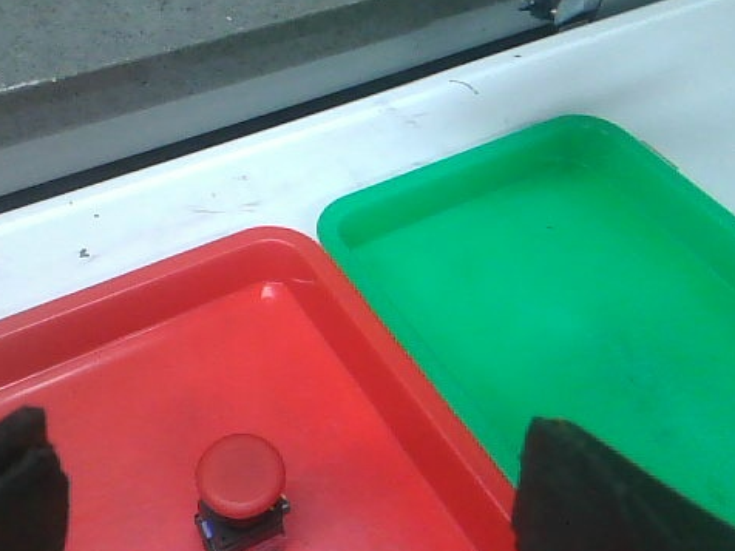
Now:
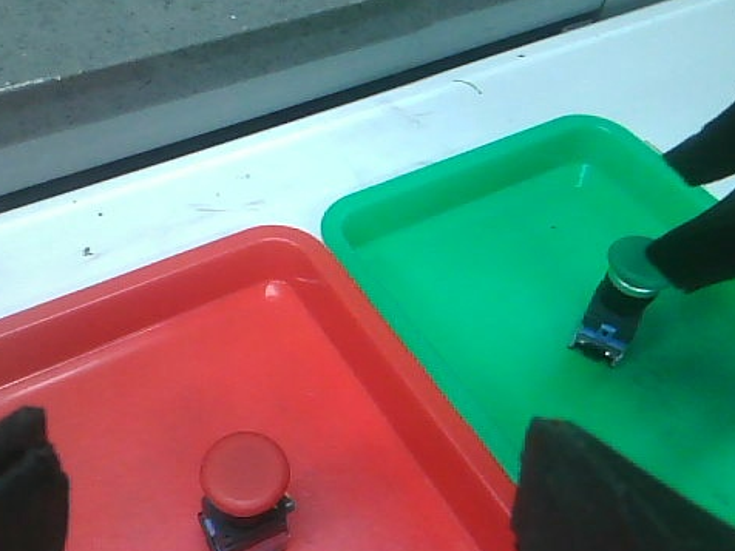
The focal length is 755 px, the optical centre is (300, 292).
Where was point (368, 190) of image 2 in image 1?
[364, 191]
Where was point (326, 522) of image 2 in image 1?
[323, 523]
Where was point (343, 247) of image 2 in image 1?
[339, 248]
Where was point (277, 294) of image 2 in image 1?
[273, 295]
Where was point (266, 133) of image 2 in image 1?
[263, 134]
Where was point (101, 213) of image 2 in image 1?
[97, 215]
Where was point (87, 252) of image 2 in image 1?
[83, 253]
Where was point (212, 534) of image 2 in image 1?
[208, 536]
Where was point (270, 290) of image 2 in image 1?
[267, 292]
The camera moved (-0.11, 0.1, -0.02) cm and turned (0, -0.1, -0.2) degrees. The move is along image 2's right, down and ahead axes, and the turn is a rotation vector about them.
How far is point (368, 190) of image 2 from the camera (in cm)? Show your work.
Same point in image 1: (364, 191)
Lens distortion: small
Without the rotation = (364, 191) rotated by (0, 0.1, 0.2) degrees = (366, 191)
Shift in x = 366 - 368 = -2 px, too small to triangulate
Depth by eye ~ 51.3 cm
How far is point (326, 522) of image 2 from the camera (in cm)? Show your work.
Same point in image 1: (323, 523)
Lens distortion: small
Without the rotation = (323, 523) rotated by (0, 0.1, 0.2) degrees = (324, 523)
Shift in x = 324 - 326 = -2 px, too small to triangulate
Depth by eye ~ 38.4 cm
